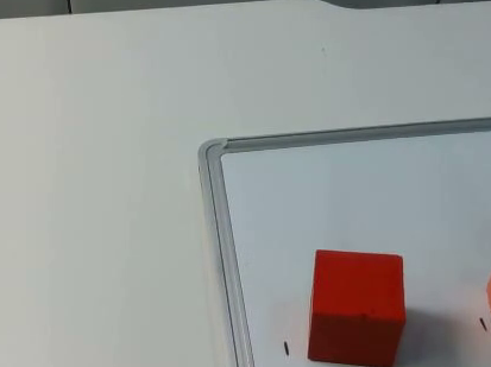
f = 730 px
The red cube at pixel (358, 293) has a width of 2in.
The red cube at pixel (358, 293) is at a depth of 16in.
